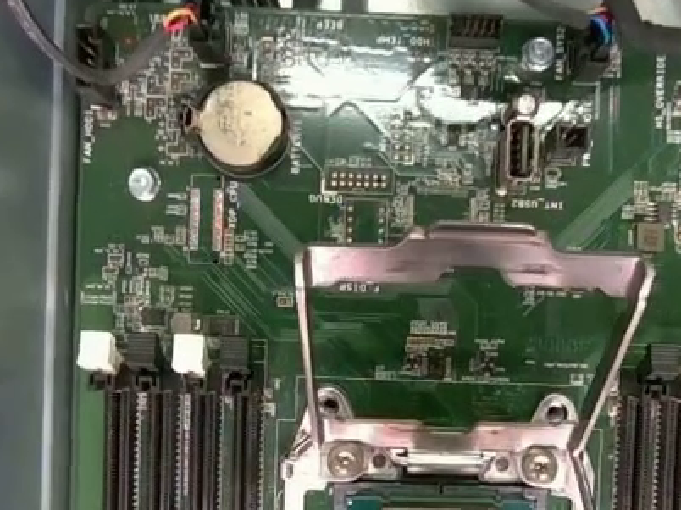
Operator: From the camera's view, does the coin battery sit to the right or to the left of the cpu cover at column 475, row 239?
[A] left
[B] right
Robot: A
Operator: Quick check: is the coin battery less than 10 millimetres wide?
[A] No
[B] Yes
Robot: A
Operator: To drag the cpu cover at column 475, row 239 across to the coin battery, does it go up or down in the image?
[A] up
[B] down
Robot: A
